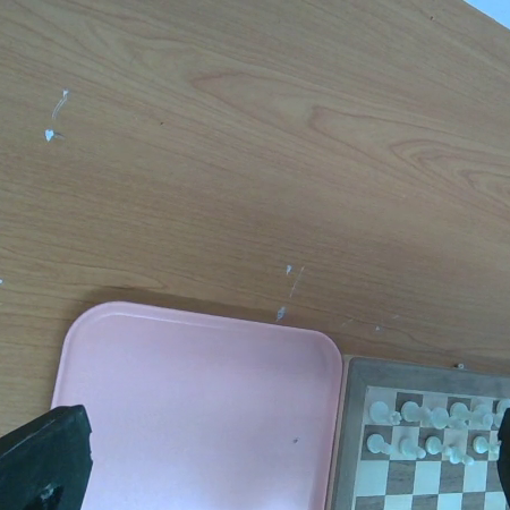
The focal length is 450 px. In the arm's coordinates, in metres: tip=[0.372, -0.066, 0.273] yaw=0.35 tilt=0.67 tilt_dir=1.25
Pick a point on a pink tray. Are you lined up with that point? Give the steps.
Pink tray: at (211, 410)
Spot straight below the gripper: (140, 345)
Gap right in the picture ≈ 0.054 m
Gap up in the picture ≈ -0.051 m
Picture right, in the arm's axes = (cos(yaw), sin(yaw)) = (cos(0.35), sin(0.35)) = (0.939, 0.343)
Picture up, in the arm's axes = (-sin(yaw), cos(yaw)) = (-0.343, 0.939)
Move = gap right × picture right + gap up × picture up = 0.054 × (0.939, 0.343) + (-0.051) × (-0.343, 0.939) = (0.068, -0.029) m
New position = tip + move = (0.372, -0.066) + (0.068, -0.029) = (0.440, -0.095) m
Length of the move = √(0.068² + (-0.029)²) = 0.074 m
Lined up (within 0.02 m)? 0.074 ≥ 0.02, so no
